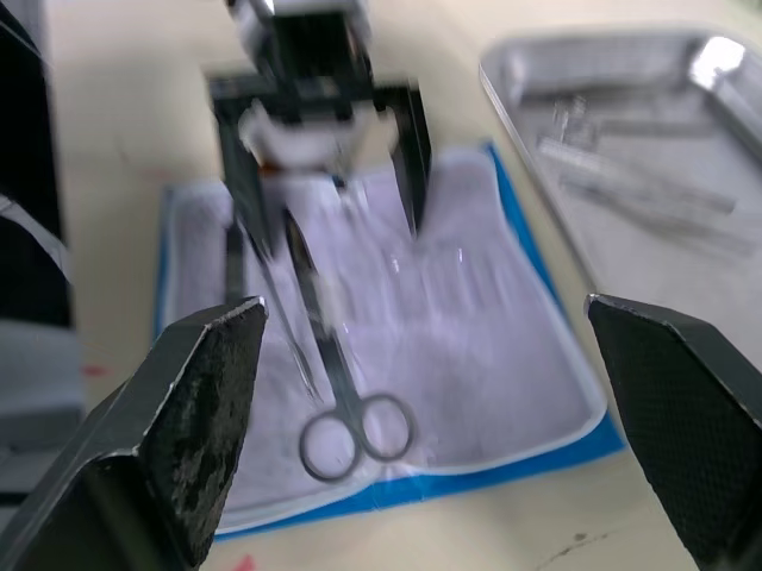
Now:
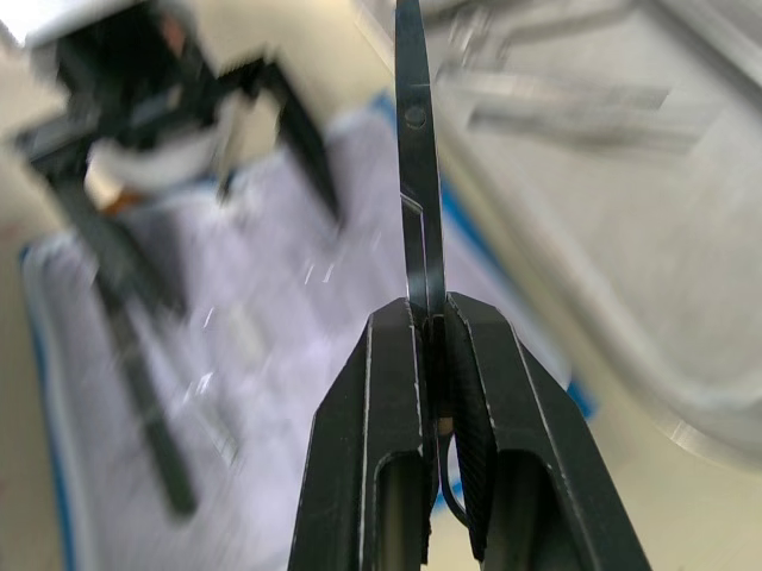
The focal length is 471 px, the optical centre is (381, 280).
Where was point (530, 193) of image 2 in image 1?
[598, 253]
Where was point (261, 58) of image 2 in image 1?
[405, 87]
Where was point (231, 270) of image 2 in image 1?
[333, 247]
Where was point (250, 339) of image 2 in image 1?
[336, 305]
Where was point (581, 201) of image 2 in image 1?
[642, 272]
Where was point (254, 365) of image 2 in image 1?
[335, 326]
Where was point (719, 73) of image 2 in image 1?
out of view
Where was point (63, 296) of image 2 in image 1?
[193, 231]
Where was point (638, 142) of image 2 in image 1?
[703, 237]
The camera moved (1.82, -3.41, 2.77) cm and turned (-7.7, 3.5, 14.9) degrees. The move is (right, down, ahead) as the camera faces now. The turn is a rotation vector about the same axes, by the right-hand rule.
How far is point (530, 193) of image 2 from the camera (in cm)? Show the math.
Match in image 1: (598, 253)
Lens distortion: small
Corrected for the turn = (598, 253) rotated by (7.7, -3.5, -14.9) degrees = (547, 139)
Shift in y = 139 − 193 = -54 px
Pixels from centre = 139 − 280 = -141 px
Depth = (focal length × move down − pixels from centre × move ahead) / shift = (471 × (-3.41) − (-141) × 2.77) / (-54) = (-1606.11 − (-390.57)) / (-54) = -1215.54 / (-54) = 22.5 cm
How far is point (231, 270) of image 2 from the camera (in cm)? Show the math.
Match in image 1: (333, 247)
Lens distortion: small
Corrected for the turn = (333, 247) rotated by (7.7, -3.5, -14.9) degrees = (288, 200)
Shift in y = 200 − 270 = -70 px
Pixels from centre = 200 − 280 = -80 px
Depth = (focal length × move down − pixels from centre × move ahead) / shift = (471 × (-3.41) − (-80) × 2.77) / (-70) = (-1606.11 − (-221.6)) / (-70) = -1384.51 / (-70) = 19.8 cm
